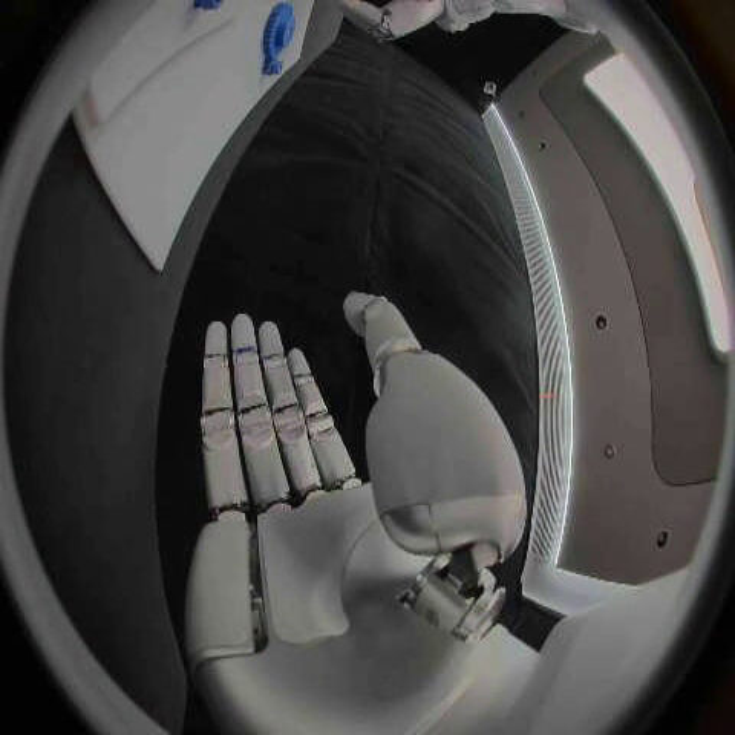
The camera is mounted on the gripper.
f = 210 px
Between the spot at pixel 532,256 and the spot at pixel 460,328, what's closest to the camera?
The spot at pixel 460,328
Is the spot at pixel 418,244 in front of the spot at pixel 535,371, as seen from the camera? (yes/no)
Yes
Which of the spot at pixel 441,248 and the spot at pixel 457,163 is at the greater distance from the camera?
The spot at pixel 457,163
camera to the spot at pixel 424,256 distance pls
Around 835 mm
Distance of the spot at pixel 535,371 relative to the spot at pixel 460,328?
Around 845 mm
